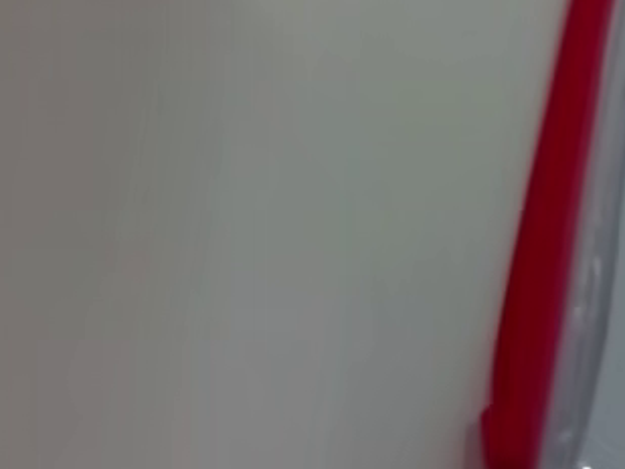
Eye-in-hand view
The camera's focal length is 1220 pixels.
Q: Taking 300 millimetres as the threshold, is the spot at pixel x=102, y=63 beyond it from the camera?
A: no
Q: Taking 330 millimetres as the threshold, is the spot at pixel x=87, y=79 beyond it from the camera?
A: no
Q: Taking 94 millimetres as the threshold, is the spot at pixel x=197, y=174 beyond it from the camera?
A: yes
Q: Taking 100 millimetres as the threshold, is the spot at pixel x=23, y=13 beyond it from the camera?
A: yes
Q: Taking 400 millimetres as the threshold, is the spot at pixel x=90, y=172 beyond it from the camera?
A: no
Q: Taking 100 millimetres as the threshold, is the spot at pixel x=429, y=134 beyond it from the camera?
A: yes
